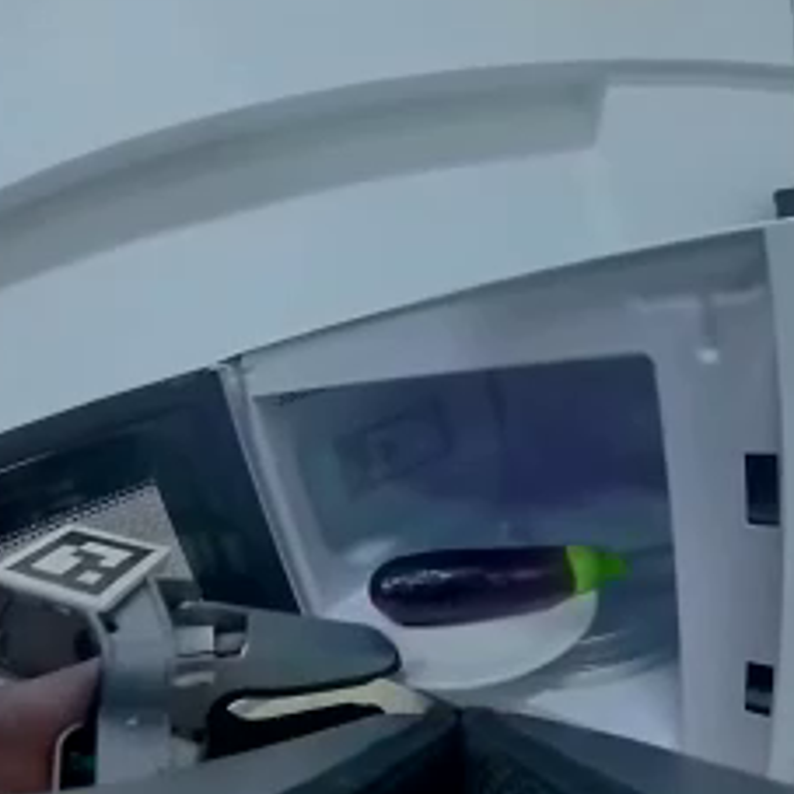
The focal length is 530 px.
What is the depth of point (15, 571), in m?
0.190
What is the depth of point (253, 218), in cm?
105.6
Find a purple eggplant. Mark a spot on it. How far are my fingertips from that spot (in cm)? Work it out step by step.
Where the fingertips would meet: pixel (425, 695), depth ≈ 10.7 cm
Purple eggplant: pixel (484, 578), depth ≈ 31.0 cm
Forward = object depth - fingertip depth = 31.0 - 10.7 = 20.3 cm
Right of the fingertips ≈ 2.3 cm
Down from the fingertips ≈ 2.6 cm
Total distance = √(forward² + right² + down²) = √(20.3² + 2.3² + 2.6²) = 20.6 cm
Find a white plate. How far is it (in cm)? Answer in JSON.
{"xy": [505, 648], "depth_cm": 28.9}
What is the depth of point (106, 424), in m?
0.298
